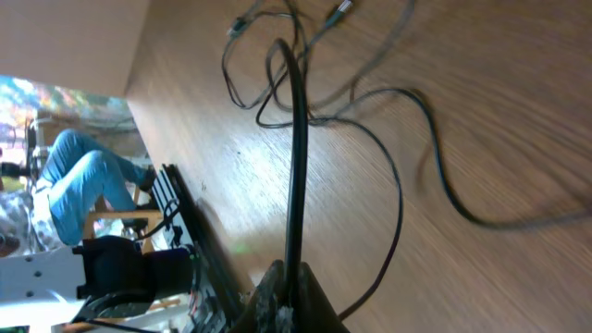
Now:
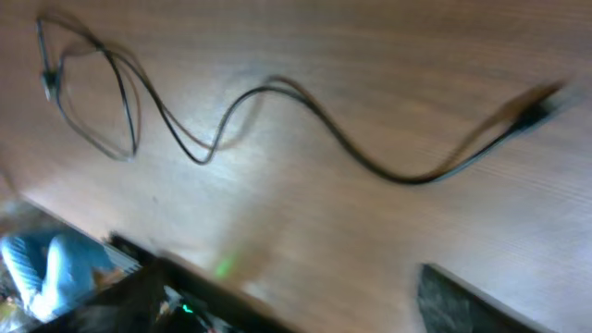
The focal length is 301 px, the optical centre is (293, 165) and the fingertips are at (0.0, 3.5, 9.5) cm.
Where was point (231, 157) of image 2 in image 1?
[330, 139]
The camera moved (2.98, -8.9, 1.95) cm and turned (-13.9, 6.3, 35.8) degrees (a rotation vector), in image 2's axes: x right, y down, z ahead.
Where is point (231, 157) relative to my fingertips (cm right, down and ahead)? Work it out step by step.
Match in image 1: (330, 139)
Lens distortion: small
With the camera's turn undone = (330, 139) rotated by (13.9, -6.3, -35.8) degrees = (253, 60)
Shift in y = 60 - 157 = -97 px
Pixels from centre = 60 - 165 = -105 px
Depth = (focal length × move down - pixels from centre × move ahead) / shift = (301 × (-8.9) - (-105) × 1.95) / (-97) = (-2678.9 - (-204.75)) / (-97) = -2474.15 / (-97) = 25.5 cm
Right of the camera = (x - centre x) × depth / focal length = (231 - 293) × 25.5 / 301 = -5.3 cm
Down from the camera = (y - centre y) × depth / focal length = (157 - 165) × 25.5 / 301 = -0.7 cm
Offset = (right, down, depth) - fingertips = (-5.3, -0.7, 25.5) - (0.0, 3.5, 9.5) = (-5.3, -4.2, 16.0) cm
Is that point where the fingertips would close? no
